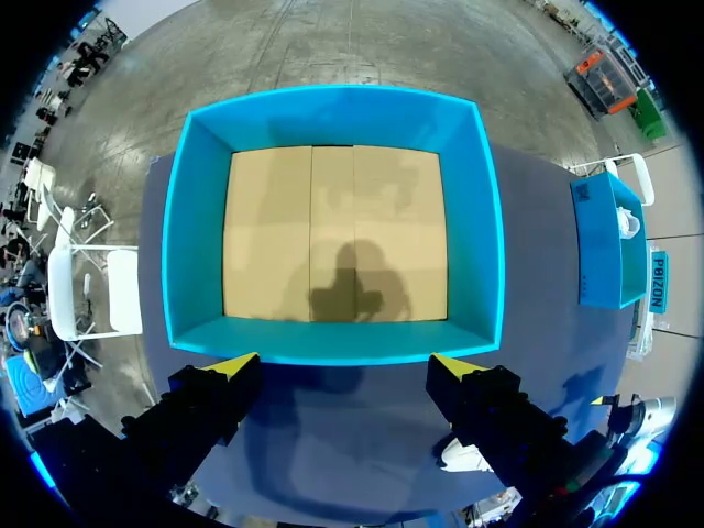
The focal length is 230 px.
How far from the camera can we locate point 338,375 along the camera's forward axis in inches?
13.45

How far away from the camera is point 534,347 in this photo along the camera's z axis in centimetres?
35.0

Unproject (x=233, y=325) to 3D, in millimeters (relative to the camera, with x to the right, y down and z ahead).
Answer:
(-161, 78, 291)

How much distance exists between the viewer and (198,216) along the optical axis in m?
0.261

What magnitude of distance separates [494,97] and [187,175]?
192.2cm

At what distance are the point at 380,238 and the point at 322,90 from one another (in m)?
0.219

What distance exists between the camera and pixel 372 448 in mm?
343

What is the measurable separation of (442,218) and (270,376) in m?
0.379

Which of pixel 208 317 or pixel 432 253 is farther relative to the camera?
pixel 432 253

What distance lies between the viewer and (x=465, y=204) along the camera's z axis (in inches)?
10.75

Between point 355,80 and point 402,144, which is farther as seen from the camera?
point 355,80

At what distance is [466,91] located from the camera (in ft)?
3.572

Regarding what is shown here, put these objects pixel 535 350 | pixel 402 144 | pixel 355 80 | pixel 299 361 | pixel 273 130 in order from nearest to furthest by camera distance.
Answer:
pixel 299 361 → pixel 273 130 → pixel 402 144 → pixel 535 350 → pixel 355 80

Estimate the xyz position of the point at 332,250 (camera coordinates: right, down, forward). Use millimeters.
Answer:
(-23, -28, 337)

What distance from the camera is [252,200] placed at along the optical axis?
33.3 centimetres

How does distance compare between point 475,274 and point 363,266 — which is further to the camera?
point 363,266

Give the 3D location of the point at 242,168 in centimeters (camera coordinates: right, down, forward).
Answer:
(-17.6, -16.7, 33.1)

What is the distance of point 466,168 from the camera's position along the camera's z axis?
25.6 cm

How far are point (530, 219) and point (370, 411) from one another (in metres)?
0.472

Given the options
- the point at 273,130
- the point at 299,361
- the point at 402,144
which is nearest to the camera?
the point at 299,361

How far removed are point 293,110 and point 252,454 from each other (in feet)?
2.008

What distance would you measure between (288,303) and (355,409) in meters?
0.213

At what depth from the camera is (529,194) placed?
1.148 ft
